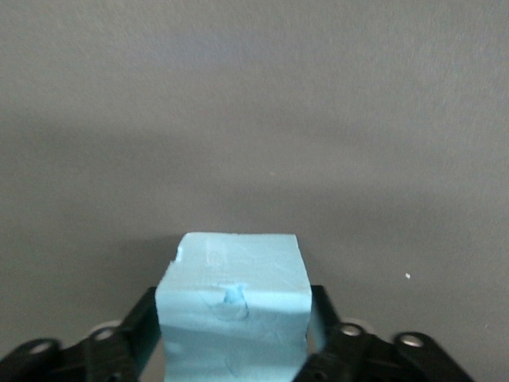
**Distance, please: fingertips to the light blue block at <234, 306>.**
44 mm.

